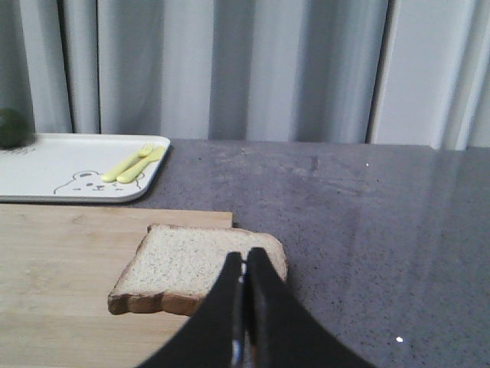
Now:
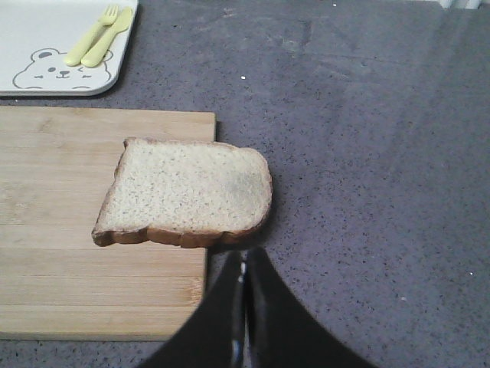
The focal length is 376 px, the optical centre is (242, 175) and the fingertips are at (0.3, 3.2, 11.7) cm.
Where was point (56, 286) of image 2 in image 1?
[62, 348]
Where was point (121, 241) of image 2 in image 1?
[135, 308]
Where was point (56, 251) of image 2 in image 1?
[68, 318]
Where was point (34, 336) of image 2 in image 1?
out of view
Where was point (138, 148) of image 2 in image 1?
[161, 232]
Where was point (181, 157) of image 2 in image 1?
[200, 239]
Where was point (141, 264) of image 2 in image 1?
[152, 332]
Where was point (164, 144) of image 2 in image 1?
[185, 229]
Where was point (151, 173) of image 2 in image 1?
[171, 250]
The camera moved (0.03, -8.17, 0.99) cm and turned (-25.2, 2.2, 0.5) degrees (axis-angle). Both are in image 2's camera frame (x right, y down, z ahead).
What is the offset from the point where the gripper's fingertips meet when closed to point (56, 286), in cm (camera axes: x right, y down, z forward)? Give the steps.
In image 1: (62, 348)
Lens distortion: small
With the camera's turn undone = (62, 348) rotated by (25.2, -2.2, -0.5) degrees = (62, 175)
Disparity in y = 175 - 286 = -111 px
Pixels from centre = 175 - 175 = 0 px
Depth = (focal length × move down - pixels from centre × move ahead) / disparity = (376 × (-8.17) - 0 × 0.99) / (-111) = (-3071.92 - 0) / (-111) = -3071.92 / (-111) = 27.7 cm
Right of the camera = (x - centre x) × depth / focal length = (56 - 242) × 27.7 / 376 = -13.7 cm
Down from the camera = (y - centre y) × depth / focal length = (286 - 175) × 27.7 / 376 = 8.2 cm
From the fingertips = (right, down, depth) - fingertips = (-13.7, 8.2, 27.7) - (0.3, 3.2, 11.7) = (-14.0, 5.0, 16.0) cm
Would the fingertips close on that exact spot? no
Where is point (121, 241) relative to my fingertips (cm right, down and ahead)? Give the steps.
In image 1: (135, 308)
Lens distortion: small
With the camera's turn undone = (135, 308) rotated by (25.2, -2.2, -0.5) degrees = (126, 139)
Disparity in y = 139 - 241 = -102 px
Pixels from centre = 139 - 175 = -36 px
Depth = (focal length × move down - pixels from centre × move ahead) / disparity = (376 × (-8.17) - (-36) × 0.99) / (-102) = (-3071.92 - (-35.64)) / (-102) = -3036.28 / (-102) = 29.8 cm
Right of the camera = (x - centre x) × depth / focal length = (121 - 242) × 29.8 / 376 = -9.6 cm
Down from the camera = (y - centre y) × depth / focal length = (241 - 175) × 29.8 / 376 = 5.2 cm
From the fingertips = (right, down, depth) - fingertips = (-9.6, 5.2, 29.8) - (0.3, 3.2, 11.7) = (-9.9, 2.0, 18.1) cm
Would the fingertips close on that exact spot? no
